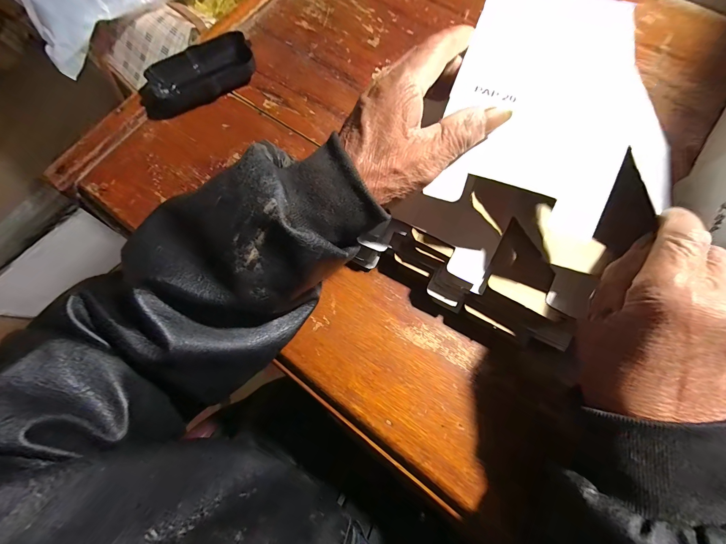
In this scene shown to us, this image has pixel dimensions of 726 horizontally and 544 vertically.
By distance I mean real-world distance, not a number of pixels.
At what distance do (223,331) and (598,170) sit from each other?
27.3 centimetres

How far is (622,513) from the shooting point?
15.5 centimetres

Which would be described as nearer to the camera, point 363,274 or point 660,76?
point 363,274

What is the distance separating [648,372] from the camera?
0.16 m

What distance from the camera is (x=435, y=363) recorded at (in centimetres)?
26.0

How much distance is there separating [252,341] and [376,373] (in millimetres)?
104

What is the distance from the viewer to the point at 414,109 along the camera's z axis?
0.582 feet

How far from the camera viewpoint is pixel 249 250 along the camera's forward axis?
0.588ft

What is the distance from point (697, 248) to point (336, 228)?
0.19m

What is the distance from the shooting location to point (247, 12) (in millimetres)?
373

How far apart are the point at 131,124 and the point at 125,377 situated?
0.27 m

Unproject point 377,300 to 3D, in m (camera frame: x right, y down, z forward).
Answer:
(0.013, 0.026, 0.277)

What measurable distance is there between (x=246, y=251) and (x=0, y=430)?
148 mm

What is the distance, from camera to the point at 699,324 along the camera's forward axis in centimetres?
14.5

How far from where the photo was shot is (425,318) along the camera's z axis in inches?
10.70

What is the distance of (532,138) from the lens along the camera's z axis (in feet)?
0.65

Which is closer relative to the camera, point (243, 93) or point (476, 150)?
point (476, 150)

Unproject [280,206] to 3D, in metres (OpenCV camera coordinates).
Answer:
(-0.045, -0.036, 0.168)

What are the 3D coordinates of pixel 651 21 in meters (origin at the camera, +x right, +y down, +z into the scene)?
(0.326, -0.283, 0.347)

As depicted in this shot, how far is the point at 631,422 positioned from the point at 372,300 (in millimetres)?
184

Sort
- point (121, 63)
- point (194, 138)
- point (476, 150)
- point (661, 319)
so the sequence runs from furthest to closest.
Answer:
1. point (121, 63)
2. point (194, 138)
3. point (476, 150)
4. point (661, 319)

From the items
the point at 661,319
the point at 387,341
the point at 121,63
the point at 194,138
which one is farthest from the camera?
the point at 121,63
